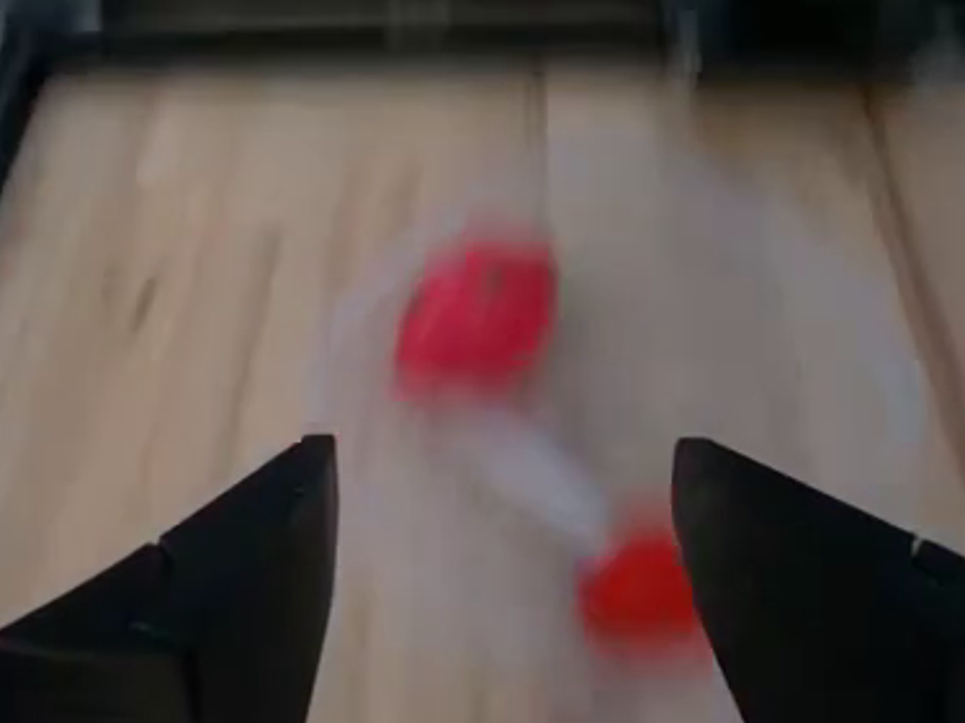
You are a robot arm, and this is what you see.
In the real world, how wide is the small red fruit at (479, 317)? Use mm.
approximately 52mm

